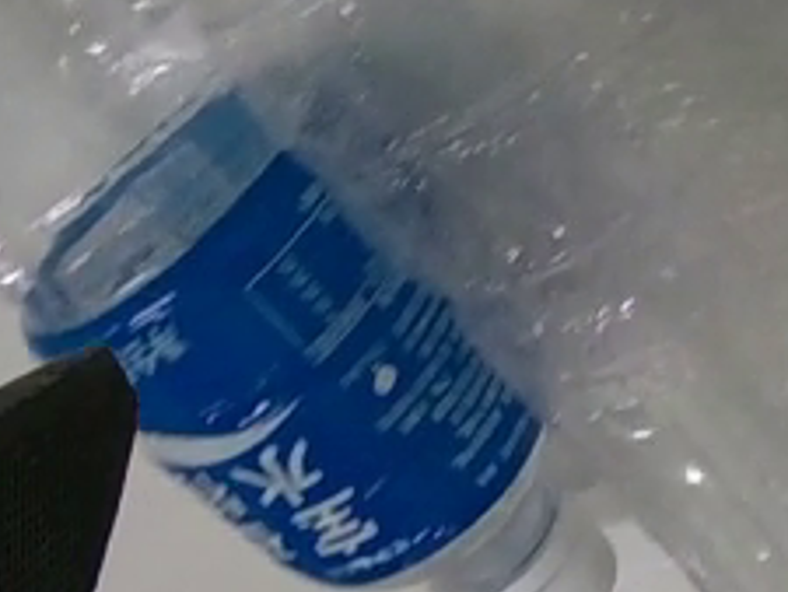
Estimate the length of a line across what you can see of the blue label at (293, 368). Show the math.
Real span ~ 4.8 cm
Edge pixels: (184, 483), (390, 267)
Span in pixels = sqrt((390 - 184)**2 + (483 - 267)**2) = 298 px
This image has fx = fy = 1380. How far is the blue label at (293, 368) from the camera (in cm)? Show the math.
Depth = focal length * real span / span in pixels = 1380 * 4.8 / 298 = 22.2 cm
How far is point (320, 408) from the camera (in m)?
0.208
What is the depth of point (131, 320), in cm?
19.8
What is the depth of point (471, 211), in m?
0.255
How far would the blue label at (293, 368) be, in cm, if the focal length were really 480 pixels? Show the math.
Depth = focal length * real span / span in pixels = 480 * 4.8 / 298 = 7.7 cm
